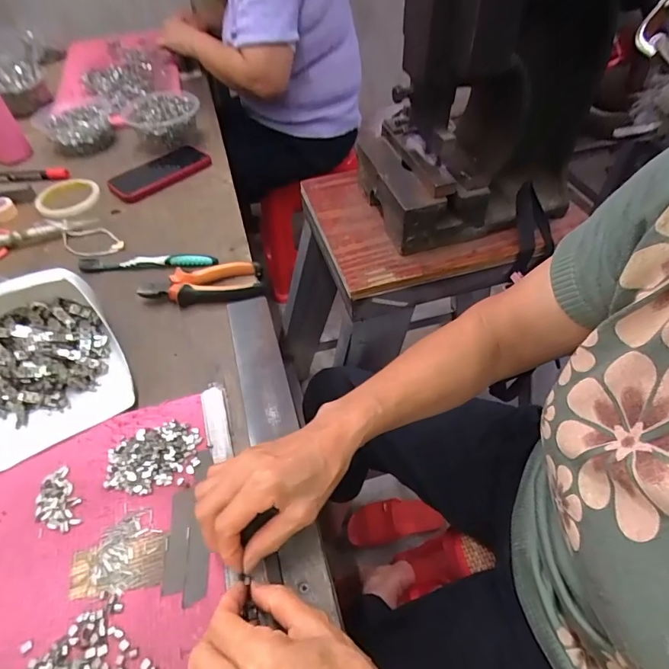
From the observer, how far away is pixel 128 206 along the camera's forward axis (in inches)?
27.26

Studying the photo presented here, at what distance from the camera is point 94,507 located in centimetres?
37.4

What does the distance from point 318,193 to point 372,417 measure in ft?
1.67

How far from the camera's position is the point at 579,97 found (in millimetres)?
563

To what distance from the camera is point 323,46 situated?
104.5 cm

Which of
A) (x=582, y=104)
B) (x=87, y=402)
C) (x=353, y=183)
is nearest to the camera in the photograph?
(x=87, y=402)

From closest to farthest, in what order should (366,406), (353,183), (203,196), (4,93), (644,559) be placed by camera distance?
(644,559) < (366,406) < (203,196) < (353,183) < (4,93)

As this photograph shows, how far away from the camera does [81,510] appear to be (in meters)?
0.37

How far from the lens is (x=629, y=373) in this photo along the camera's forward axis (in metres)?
0.27

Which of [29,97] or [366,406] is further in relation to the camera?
[29,97]

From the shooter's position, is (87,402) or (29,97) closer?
(87,402)

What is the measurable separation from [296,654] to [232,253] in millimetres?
487

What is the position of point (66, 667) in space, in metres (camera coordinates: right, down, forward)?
(-0.187, 0.232, 0.300)

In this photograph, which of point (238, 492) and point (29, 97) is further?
point (29, 97)

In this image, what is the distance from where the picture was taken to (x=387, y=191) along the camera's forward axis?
61.8cm

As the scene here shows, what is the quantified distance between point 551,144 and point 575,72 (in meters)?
0.09

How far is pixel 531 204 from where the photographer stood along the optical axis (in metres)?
0.65

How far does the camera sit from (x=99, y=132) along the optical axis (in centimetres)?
82.1

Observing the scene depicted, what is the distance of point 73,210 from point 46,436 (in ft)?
1.34

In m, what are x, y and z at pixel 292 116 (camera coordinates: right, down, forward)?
(-0.108, -0.555, 1.097)

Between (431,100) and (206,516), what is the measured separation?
54.0 centimetres

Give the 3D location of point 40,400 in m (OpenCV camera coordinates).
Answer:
(-0.300, 0.067, 0.440)

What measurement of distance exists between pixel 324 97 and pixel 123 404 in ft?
3.14
